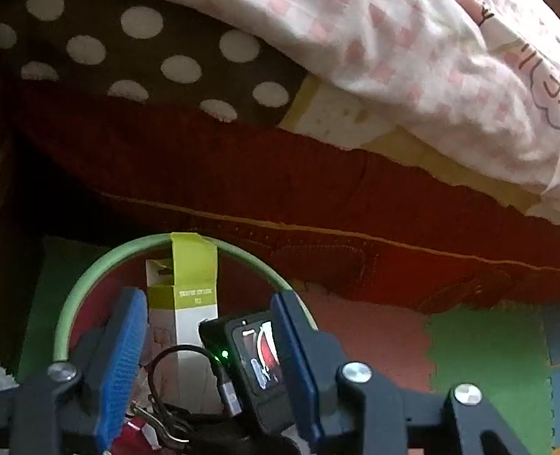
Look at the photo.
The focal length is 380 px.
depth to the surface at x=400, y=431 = 6.4 cm
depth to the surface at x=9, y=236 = 33.6 cm
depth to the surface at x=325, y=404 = 7.4 cm
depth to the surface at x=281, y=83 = 30.2 cm
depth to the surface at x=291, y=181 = 42.0 cm
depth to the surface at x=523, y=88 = 33.1 cm
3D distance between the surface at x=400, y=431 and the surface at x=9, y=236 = 41.5 cm
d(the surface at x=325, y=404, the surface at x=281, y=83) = 27.6 cm
